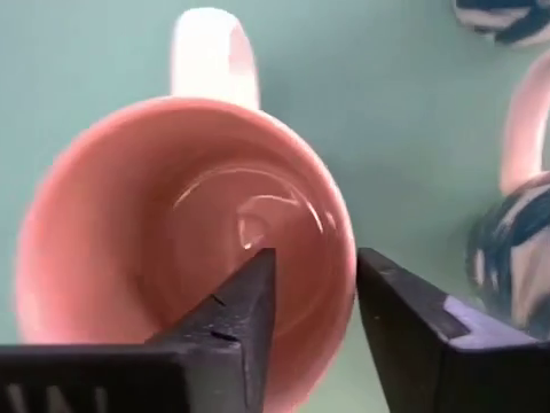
I'd like to know which is nearer the camera: the surface at (190, 272) or the surface at (261, 37).
The surface at (190, 272).
I'd like to know which is nearer the camera: the surface at (410, 133) or the surface at (169, 153).
The surface at (169, 153).
I'd like to know which is nearer the camera: the surface at (267, 279) or the surface at (68, 316).
The surface at (267, 279).
Distance of the surface at (169, 259) from camera < 80 mm? True or false?
False.
